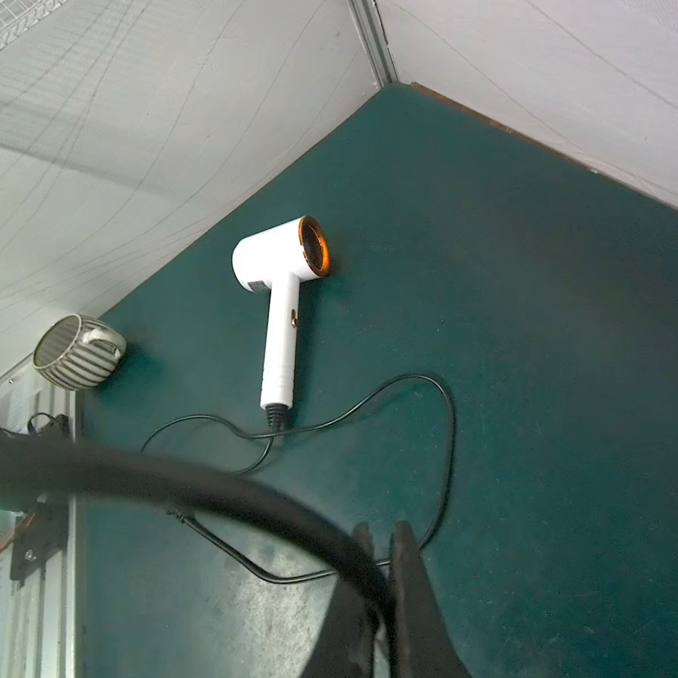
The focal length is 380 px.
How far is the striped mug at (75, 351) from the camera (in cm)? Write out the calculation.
Real size: about 11.0 cm
Edge pixels: (46, 332), (109, 374)
Size in pixels = sqrt((109 - 46)^2 + (374 - 332)^2) = 76 px
Distance = focal length * real size / size in pixels = 380 * 11.0 / 76 = 55.0 cm
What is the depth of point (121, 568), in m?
0.416
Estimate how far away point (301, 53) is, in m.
0.659
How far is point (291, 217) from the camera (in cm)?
64.6
